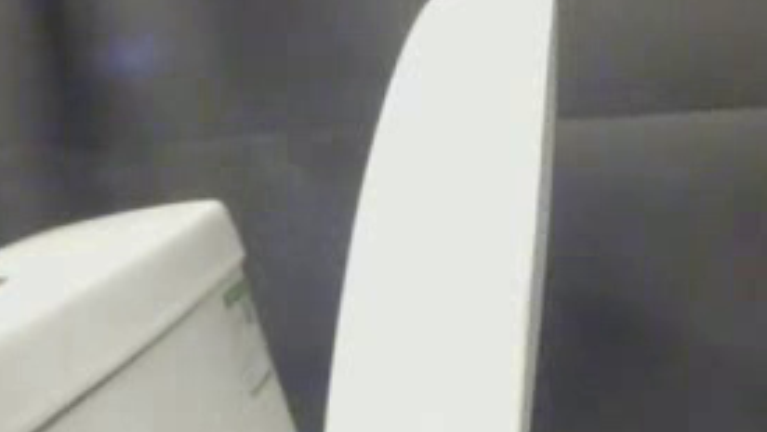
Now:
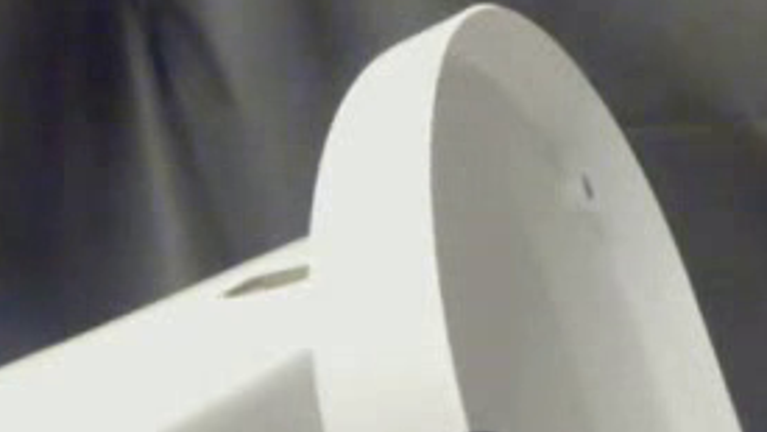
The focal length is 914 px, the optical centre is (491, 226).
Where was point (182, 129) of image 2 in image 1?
out of view
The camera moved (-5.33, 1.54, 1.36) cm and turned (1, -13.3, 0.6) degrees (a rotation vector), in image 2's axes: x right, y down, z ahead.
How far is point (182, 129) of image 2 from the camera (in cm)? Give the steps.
Match in image 1: out of view, so can't triangulate
Estimated depth: about 63.0 cm
